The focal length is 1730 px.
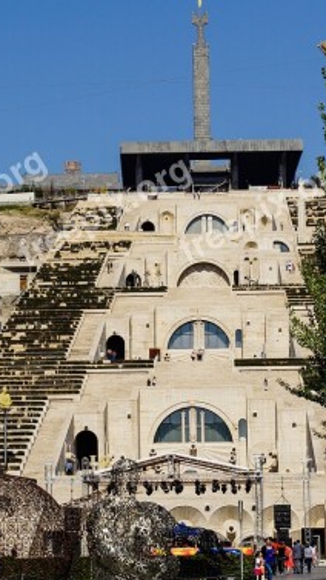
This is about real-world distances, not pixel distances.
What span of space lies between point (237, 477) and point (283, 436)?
35.4 ft

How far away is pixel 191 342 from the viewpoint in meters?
73.9

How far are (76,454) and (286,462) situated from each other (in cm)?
778

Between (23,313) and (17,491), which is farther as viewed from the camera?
(23,313)

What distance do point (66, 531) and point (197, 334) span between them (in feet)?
146

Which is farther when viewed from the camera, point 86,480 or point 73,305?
point 73,305

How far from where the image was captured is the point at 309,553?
1876 inches

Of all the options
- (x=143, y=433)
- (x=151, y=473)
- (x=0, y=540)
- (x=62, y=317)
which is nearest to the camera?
(x=0, y=540)

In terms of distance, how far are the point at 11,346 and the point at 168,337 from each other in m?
7.35

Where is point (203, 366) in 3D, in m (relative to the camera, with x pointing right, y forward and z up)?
(1.53, 65.14, -2.89)

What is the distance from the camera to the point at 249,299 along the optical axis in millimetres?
74826

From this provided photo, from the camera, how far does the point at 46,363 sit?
66.8 metres

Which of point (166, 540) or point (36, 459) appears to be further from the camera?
point (36, 459)

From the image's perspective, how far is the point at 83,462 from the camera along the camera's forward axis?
5900 cm

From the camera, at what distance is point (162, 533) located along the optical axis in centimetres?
2489

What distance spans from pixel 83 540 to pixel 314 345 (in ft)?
40.2

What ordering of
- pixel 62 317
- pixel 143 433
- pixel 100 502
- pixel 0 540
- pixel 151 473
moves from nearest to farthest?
1. pixel 100 502
2. pixel 0 540
3. pixel 151 473
4. pixel 143 433
5. pixel 62 317

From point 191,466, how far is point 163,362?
15149 millimetres

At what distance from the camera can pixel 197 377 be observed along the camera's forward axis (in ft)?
210

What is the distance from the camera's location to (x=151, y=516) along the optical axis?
24.8 metres

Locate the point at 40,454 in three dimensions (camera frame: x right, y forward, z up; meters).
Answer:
(-4.10, 58.20, -5.52)

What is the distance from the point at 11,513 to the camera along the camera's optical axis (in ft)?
96.5

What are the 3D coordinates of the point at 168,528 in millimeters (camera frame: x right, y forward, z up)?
(79, 25812, -3540)
